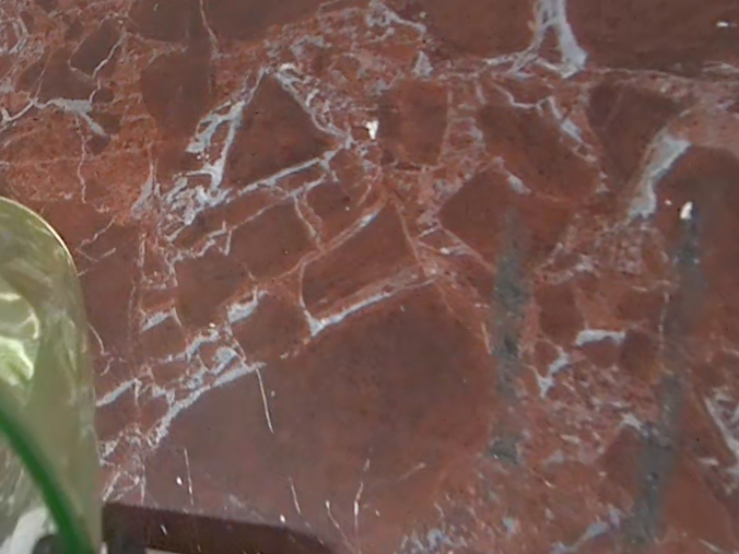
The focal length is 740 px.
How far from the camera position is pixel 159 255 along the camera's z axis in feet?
0.997

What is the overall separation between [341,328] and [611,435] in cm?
9.0

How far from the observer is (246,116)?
306 millimetres

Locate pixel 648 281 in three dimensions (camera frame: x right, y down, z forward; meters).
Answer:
(0.087, -0.002, 0.308)

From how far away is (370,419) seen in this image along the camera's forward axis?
12.04 inches

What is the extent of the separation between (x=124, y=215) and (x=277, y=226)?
64 mm

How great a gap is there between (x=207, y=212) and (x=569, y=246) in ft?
0.422

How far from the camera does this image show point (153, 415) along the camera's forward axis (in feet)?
0.996

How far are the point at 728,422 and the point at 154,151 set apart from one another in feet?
0.692

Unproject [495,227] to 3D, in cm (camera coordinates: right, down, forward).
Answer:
(4.2, -1.8, 30.7)

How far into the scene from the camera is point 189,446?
30.4 centimetres

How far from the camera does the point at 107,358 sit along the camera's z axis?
30.3 cm

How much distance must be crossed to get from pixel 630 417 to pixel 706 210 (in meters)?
0.070

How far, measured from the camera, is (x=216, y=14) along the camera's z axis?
305 mm

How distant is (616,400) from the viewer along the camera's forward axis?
308 mm

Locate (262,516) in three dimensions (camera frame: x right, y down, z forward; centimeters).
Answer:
(-4.2, 8.5, 30.4)

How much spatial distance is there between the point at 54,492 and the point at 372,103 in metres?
0.243

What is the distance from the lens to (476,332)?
307mm
